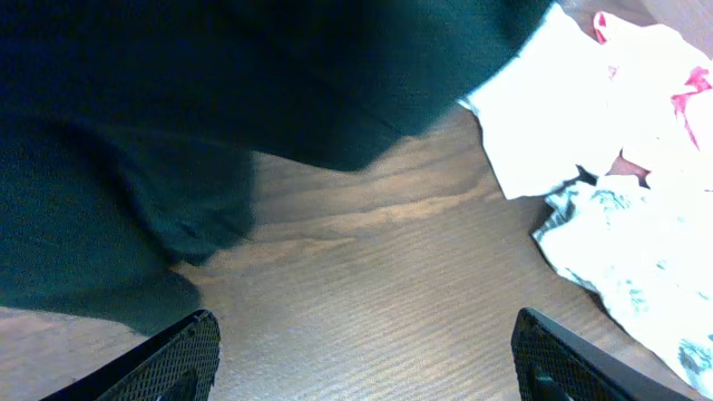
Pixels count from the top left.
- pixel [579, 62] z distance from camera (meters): 0.37
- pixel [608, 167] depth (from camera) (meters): 0.41
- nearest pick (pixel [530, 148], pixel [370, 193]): pixel [370, 193]
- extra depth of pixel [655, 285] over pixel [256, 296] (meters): 0.06
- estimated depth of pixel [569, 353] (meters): 0.07
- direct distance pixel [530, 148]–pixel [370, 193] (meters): 0.18
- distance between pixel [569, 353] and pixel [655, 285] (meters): 0.34
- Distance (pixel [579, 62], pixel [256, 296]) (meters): 0.39
